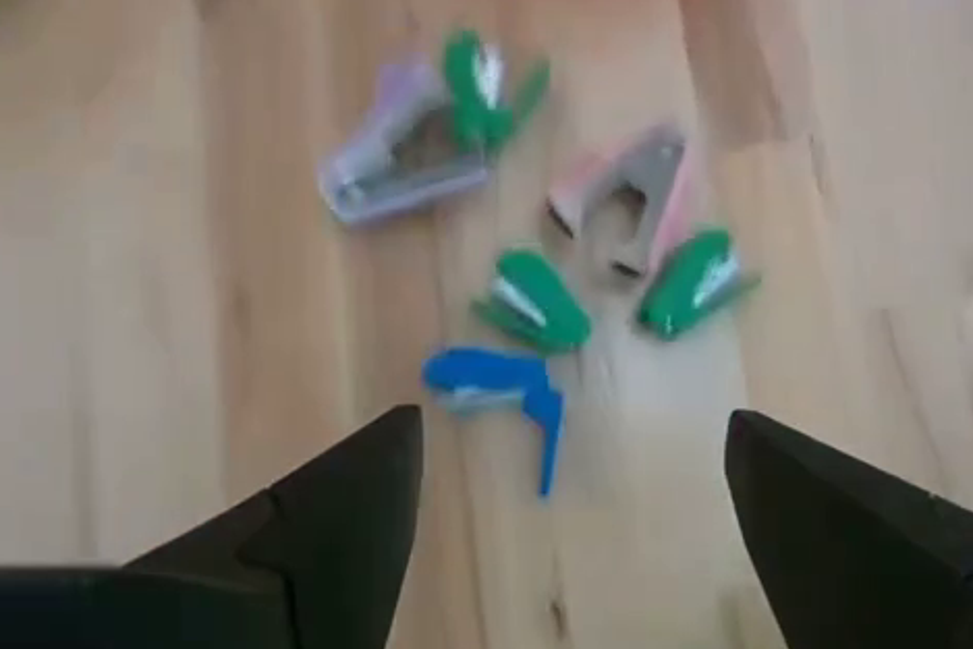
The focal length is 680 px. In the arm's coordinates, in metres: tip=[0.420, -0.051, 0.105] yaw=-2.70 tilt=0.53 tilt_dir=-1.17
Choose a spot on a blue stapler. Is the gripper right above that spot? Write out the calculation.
Blue stapler: pixel (478, 378)
Where the gripper would land: (538, 434)
Offset right in the image ~ -0.020 m
Offset up in the image ~ 0.018 m
Image right, in the arm's axes = (cos(yaw), sin(yaw)) = (cos(-2.70), sin(-2.70)) = (-0.904, -0.427)
Image up, in the arm's axes = (-sin(yaw), cos(yaw)) = (0.427, -0.904)
Move = offset right * image right + offset up * image up = -0.020 * (-0.904, -0.427) + 0.018 * (0.427, -0.904) = (0.026, -0.008) m
New position = tip + move = (0.420, -0.051) + (0.026, -0.008) = (0.446, -0.059) m
Distance to move = sqrt(0.026**2 + (-0.008)**2) = 0.027 m
Lined up (within 0.02 m)? 0.027 >= 0.02, so no
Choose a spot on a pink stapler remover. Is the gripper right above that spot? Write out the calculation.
Pink stapler remover: pixel (644, 168)
Where the gripper would land: (538, 434)
Offset right in the image ~ 0.034 m
Offset up in the image ~ 0.087 m
Image right, in the arm's axes = (cos(yaw), sin(yaw)) = (cos(-2.70), sin(-2.70)) = (-0.904, -0.427)
Image up, in the arm's axes = (-sin(yaw), cos(yaw)) = (0.427, -0.904)
Move = offset right * image right + offset up * image up = 0.034 * (-0.904, -0.427) + 0.087 * (0.427, -0.904) = (0.006, -0.093) m
New position = tip + move = (0.420, -0.051) + (0.006, -0.093) = (0.426, -0.144) m
Distance to move = sqrt(0.006**2 + (-0.093)**2) = 0.093 m
Lined up (within 0.02 m)? 0.093 >= 0.02, so no
